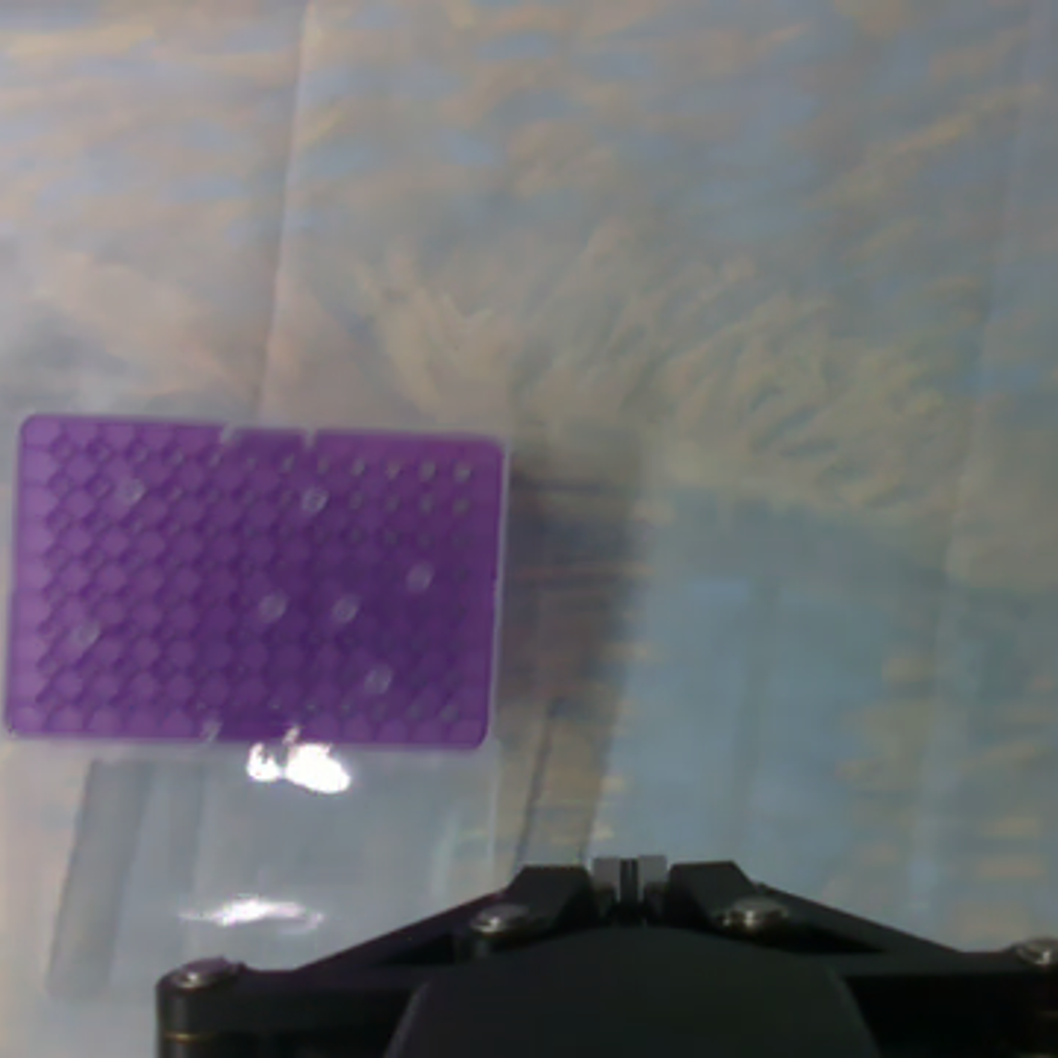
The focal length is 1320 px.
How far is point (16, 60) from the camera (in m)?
0.37
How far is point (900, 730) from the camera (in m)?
0.40
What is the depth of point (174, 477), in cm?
33.4
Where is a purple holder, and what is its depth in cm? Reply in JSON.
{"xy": [257, 568], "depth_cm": 33.7}
